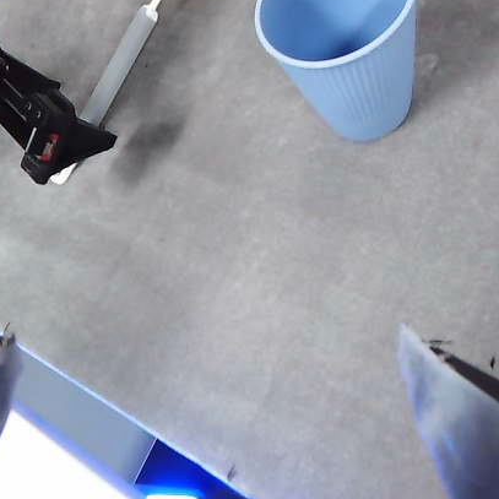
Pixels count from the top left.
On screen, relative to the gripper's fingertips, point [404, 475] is lower.
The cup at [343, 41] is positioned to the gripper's right.
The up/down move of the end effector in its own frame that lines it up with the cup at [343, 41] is 64 millimeters up.
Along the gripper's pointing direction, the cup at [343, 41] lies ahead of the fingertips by 260 millimeters.
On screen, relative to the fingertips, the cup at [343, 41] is higher.
